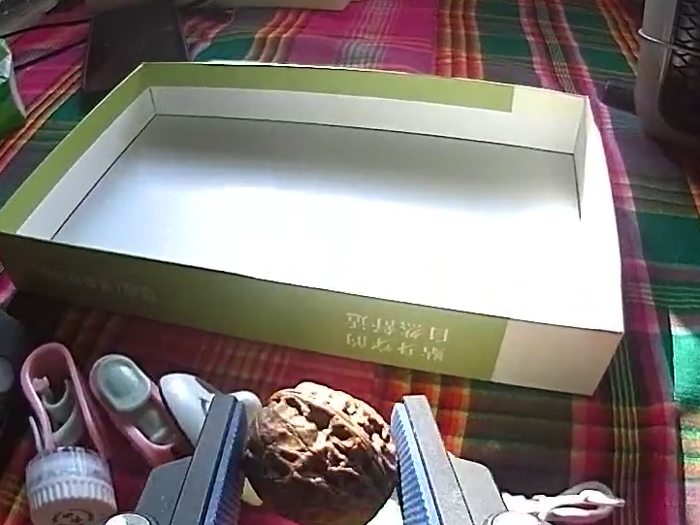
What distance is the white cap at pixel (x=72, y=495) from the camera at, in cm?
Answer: 14.6 centimetres
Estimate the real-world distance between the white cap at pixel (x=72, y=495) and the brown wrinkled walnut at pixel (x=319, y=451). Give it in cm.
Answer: 8.8 centimetres
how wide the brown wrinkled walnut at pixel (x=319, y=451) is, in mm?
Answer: 28 millimetres
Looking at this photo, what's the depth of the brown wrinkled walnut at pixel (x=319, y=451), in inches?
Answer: 3.9 inches
